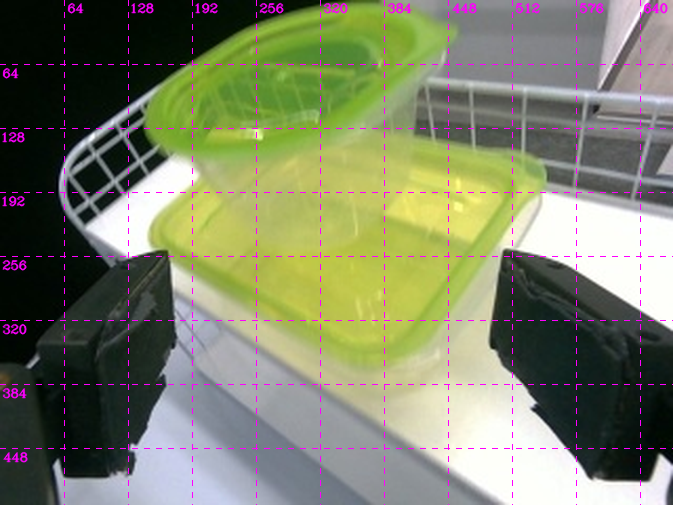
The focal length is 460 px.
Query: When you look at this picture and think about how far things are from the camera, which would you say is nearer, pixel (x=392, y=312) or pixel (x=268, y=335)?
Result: pixel (x=392, y=312)
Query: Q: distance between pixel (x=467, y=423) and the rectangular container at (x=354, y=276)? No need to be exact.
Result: 7cm
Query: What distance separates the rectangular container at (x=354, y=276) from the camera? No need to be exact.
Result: 18cm
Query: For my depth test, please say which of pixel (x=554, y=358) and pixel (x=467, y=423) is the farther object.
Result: pixel (x=467, y=423)
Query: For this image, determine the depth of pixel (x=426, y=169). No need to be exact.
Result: 21cm
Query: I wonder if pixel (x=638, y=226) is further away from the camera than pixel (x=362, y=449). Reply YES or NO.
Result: NO
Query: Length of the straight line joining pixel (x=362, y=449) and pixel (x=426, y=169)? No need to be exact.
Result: 24cm
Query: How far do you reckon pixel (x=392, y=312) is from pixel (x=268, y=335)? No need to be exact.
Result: 8cm
